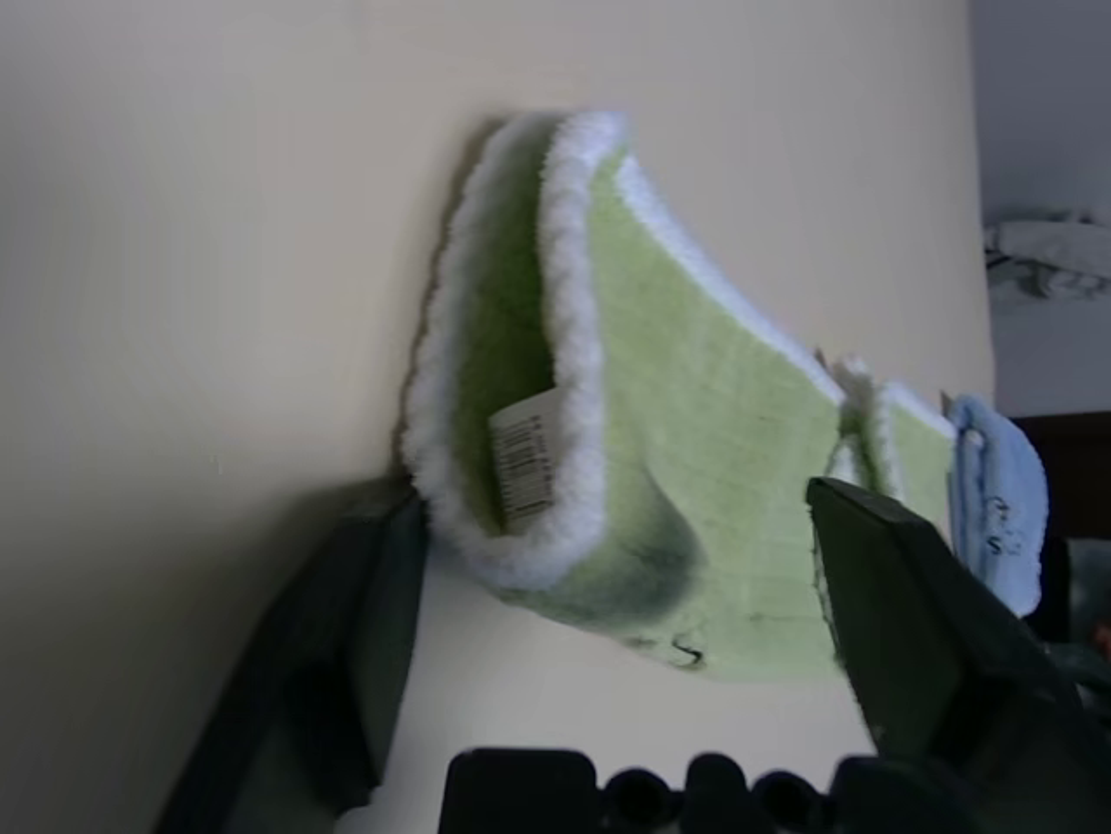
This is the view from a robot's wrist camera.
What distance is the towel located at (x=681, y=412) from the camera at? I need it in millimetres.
180 mm

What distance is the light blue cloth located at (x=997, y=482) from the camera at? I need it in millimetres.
509 mm

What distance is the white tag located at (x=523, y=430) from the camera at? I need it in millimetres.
124 mm

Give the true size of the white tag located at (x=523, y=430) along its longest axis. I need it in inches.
0.9 in

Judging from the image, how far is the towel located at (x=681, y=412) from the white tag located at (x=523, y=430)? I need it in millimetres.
69 mm

